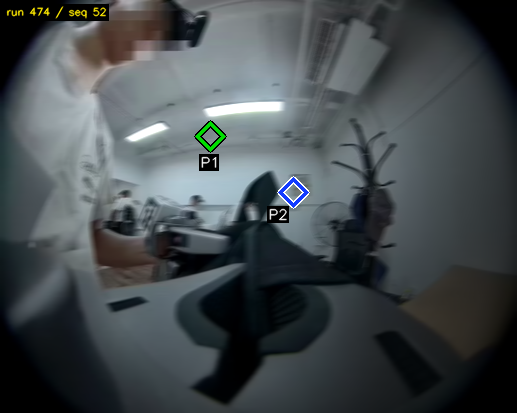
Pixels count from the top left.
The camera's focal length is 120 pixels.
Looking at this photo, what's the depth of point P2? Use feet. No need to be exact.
around 9 ft
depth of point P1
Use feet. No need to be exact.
around 9 ft
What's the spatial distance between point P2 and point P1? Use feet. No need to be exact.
around 8 ft
